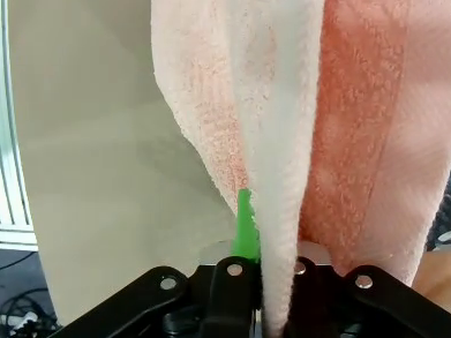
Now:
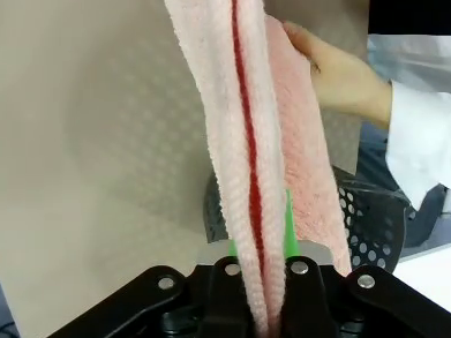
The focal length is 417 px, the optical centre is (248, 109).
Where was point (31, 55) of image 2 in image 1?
[97, 24]
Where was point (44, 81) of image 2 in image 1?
[110, 52]
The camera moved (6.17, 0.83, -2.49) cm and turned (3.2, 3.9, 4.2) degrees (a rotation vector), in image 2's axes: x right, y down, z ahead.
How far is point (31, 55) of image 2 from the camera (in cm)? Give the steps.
Same point in image 1: (97, 24)
Lens distortion: too large to triangulate
Estimated depth ≈ 48.4 cm
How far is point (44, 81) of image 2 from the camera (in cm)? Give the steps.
Same point in image 1: (110, 52)
Lens distortion: too large to triangulate
Estimated depth ≈ 49.7 cm
